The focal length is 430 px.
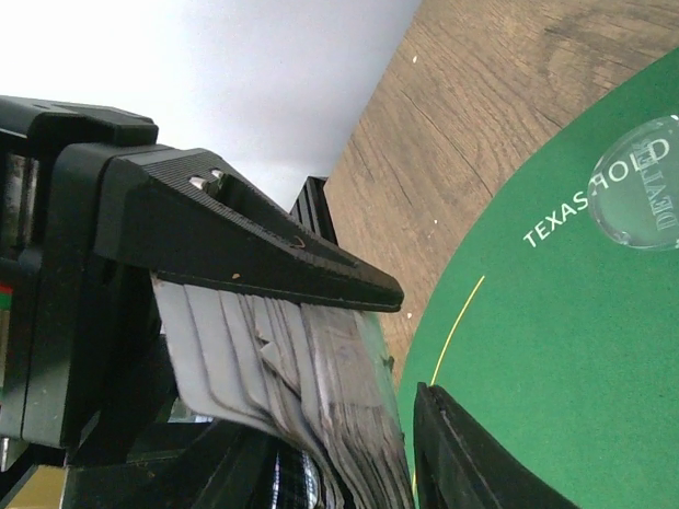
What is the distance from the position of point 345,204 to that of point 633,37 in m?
0.326

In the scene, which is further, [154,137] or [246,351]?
[154,137]

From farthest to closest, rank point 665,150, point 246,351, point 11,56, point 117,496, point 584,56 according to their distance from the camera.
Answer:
1. point 11,56
2. point 584,56
3. point 665,150
4. point 117,496
5. point 246,351

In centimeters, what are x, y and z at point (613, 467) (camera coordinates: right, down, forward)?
(12.2, 9.5, 18.8)

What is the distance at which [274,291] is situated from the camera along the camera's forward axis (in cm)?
9.7

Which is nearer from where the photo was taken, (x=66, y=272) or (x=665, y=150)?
(x=66, y=272)

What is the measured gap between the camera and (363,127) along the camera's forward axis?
51.0 centimetres

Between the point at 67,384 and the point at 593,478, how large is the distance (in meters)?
0.218

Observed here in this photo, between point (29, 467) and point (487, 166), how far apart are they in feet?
0.963

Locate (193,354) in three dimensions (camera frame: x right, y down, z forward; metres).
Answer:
(-0.028, 0.019, 0.080)

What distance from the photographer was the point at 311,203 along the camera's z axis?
612 mm

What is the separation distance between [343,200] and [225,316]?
43.5 centimetres

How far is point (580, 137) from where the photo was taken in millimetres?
238

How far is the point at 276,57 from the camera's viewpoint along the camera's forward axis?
52.6cm

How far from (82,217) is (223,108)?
0.524 m

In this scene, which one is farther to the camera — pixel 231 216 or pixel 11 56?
pixel 11 56

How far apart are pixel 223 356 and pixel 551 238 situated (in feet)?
0.711

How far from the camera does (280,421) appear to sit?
0.074 metres

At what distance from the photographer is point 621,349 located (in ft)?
0.640

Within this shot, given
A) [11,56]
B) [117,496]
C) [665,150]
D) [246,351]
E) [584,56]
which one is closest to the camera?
[246,351]

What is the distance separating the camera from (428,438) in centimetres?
8.0

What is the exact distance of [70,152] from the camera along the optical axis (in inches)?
3.27

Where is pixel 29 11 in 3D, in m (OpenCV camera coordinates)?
(-0.330, -0.258, 0.451)
